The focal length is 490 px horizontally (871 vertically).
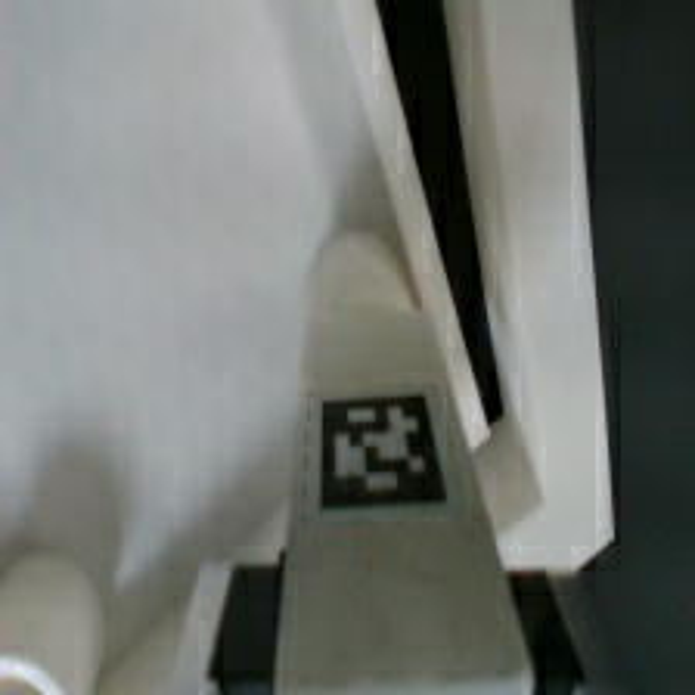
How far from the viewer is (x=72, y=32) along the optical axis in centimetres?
12.4

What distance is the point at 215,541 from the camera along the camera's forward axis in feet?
0.540

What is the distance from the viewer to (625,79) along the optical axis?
0.147 m

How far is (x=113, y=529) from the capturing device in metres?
0.160

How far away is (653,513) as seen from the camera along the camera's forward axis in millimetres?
189

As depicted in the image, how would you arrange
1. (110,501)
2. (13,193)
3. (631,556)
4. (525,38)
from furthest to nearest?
(631,556) > (110,501) > (13,193) > (525,38)

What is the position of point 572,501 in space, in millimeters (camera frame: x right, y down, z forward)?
(65, 27, 146)

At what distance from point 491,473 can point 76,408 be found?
0.426ft

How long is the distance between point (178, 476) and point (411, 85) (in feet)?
0.326

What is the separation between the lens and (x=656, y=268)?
164 millimetres

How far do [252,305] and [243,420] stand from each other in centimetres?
2.3

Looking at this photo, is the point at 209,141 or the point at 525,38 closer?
the point at 525,38

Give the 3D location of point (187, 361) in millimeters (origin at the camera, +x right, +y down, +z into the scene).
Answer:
(-50, 3, 149)

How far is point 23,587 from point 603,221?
19.7 centimetres

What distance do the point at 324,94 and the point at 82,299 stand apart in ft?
0.251

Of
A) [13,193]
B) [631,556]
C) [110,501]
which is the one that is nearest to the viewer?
[13,193]

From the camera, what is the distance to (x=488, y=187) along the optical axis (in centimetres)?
12.2

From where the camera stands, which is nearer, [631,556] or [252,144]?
[252,144]

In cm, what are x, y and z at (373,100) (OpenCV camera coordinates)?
(0.6, -3.8, 13.7)

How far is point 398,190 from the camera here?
0.145m

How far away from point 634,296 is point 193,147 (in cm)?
14.3

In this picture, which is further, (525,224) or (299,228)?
(299,228)

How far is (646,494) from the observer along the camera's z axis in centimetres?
18.7
